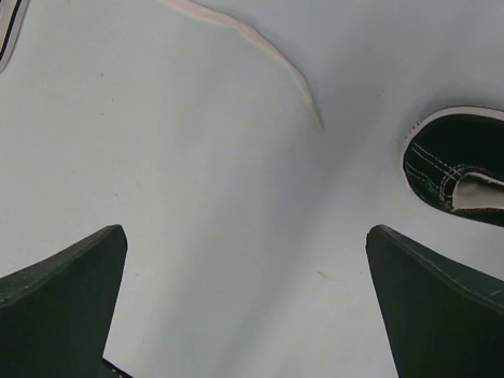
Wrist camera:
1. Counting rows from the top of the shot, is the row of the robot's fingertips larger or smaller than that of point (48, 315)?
smaller
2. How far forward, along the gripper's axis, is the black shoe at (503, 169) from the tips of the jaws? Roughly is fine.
2 in
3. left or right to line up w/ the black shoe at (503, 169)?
right
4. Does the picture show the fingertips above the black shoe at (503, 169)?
no
